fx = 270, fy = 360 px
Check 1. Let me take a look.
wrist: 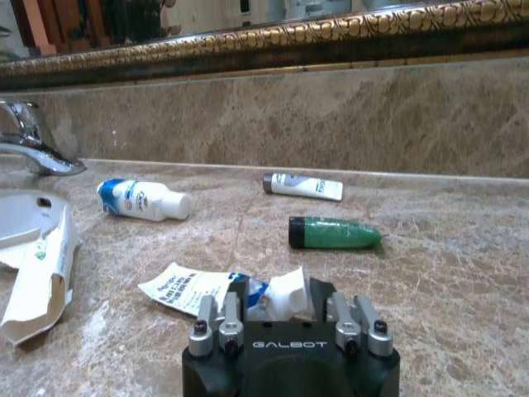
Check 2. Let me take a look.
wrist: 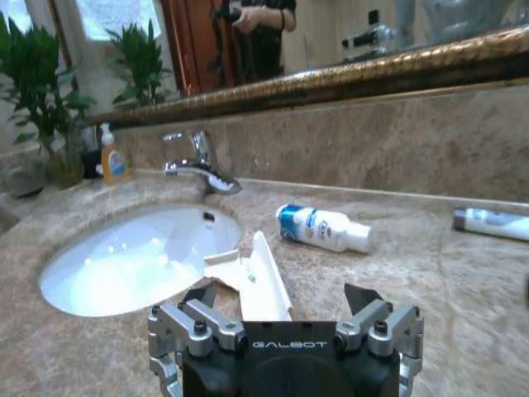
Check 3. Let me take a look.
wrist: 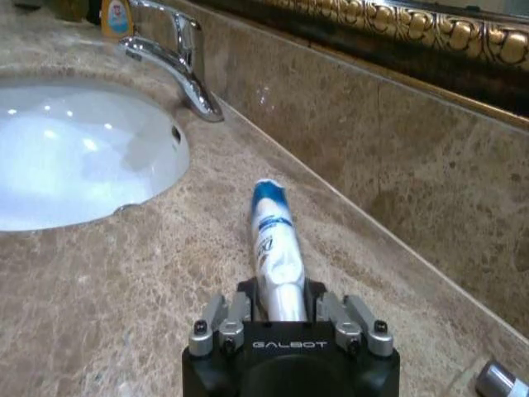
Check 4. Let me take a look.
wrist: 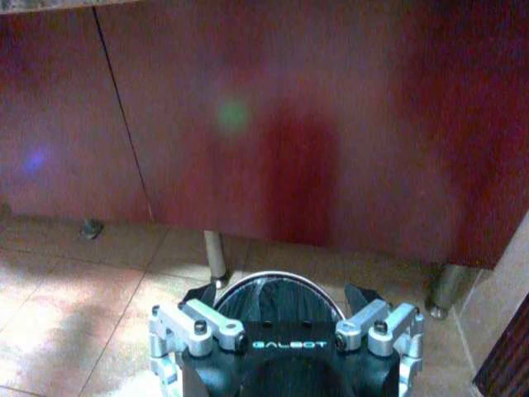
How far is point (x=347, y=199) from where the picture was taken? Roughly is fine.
0.54 m.

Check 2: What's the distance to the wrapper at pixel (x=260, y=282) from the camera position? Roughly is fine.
0.33 m.

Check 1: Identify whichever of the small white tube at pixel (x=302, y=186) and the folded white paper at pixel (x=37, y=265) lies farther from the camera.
The small white tube.

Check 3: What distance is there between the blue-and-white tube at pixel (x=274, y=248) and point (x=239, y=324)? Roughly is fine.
0.08 m.

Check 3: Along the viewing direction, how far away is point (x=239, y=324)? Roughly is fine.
0.13 m.

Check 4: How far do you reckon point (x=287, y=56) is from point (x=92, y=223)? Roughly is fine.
0.85 m.

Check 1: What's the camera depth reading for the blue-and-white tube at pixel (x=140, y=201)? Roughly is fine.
0.37 m.

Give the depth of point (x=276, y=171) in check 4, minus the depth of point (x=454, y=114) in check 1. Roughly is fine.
0.18 m.

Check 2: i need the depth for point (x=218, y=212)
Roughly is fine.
0.61 m.

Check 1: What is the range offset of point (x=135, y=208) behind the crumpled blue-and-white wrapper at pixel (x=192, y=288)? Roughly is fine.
0.12 m.

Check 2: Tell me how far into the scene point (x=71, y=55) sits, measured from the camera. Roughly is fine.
1.23 m.

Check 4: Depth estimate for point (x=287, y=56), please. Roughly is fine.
0.43 m.

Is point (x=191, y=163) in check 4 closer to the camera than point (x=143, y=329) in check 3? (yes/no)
No.

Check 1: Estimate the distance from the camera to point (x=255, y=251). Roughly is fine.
0.30 m.

